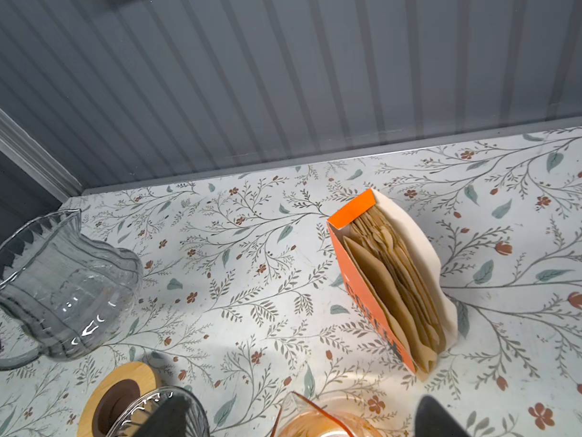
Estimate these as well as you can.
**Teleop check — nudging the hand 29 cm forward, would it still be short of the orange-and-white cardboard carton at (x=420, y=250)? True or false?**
false

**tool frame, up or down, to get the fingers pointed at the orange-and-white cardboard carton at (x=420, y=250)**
down

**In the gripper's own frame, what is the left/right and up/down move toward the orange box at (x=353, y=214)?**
right by 5.1 cm and down by 3.3 cm

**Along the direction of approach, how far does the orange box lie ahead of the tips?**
about 20.7 cm

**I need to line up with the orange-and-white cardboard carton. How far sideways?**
right by 10.6 cm

